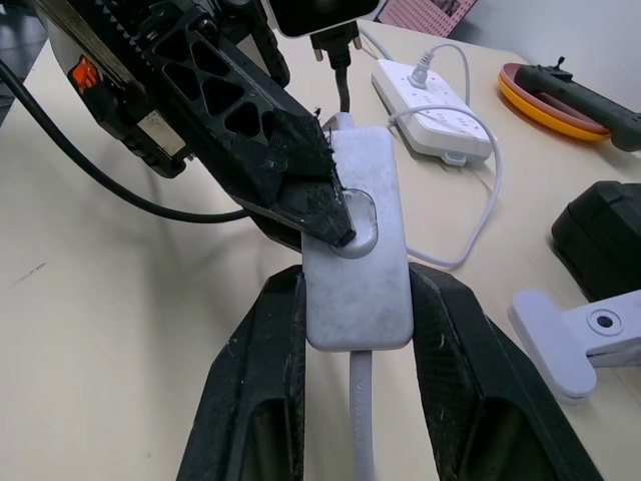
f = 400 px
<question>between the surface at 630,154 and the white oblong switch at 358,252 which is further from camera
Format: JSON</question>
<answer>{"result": "surface at 630,154"}</answer>
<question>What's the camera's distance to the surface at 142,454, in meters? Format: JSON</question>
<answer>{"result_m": 0.156}</answer>
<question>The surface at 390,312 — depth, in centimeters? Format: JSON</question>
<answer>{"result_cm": 8.6}</answer>
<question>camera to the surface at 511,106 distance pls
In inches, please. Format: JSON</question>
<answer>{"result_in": 22.9}</answer>
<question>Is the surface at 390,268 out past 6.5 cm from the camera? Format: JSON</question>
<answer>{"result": true}</answer>
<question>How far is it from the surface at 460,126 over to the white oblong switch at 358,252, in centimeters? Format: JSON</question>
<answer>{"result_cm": 33.6}</answer>
